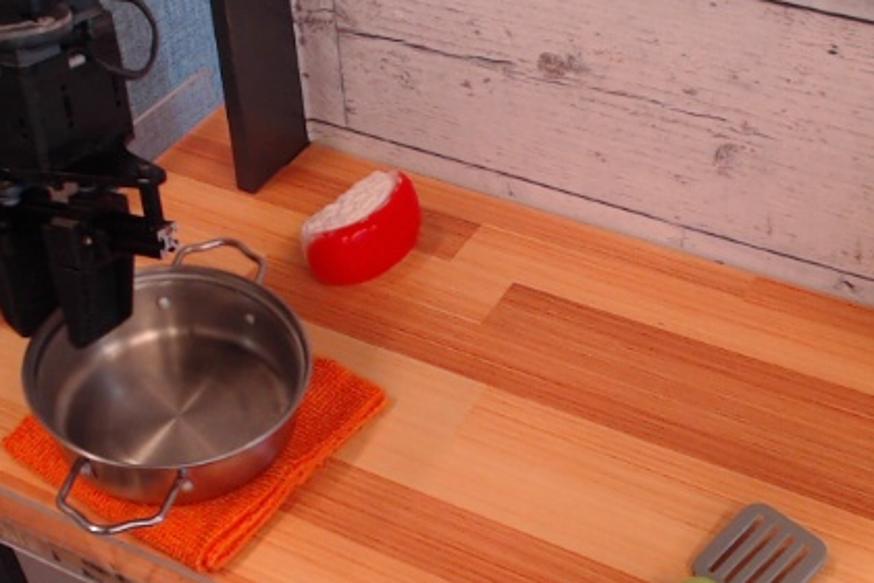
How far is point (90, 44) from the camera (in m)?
0.421
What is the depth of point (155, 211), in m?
0.415
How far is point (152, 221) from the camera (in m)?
0.416
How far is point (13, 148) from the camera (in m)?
0.415
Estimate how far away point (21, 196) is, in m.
0.444
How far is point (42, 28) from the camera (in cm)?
39.4
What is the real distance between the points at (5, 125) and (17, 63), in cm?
2.4
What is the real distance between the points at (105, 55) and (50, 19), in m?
0.030
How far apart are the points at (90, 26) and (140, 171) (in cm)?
5.5
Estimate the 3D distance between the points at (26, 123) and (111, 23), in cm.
4.9
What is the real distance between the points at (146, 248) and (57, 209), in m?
0.040
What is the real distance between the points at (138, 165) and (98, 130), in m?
0.030
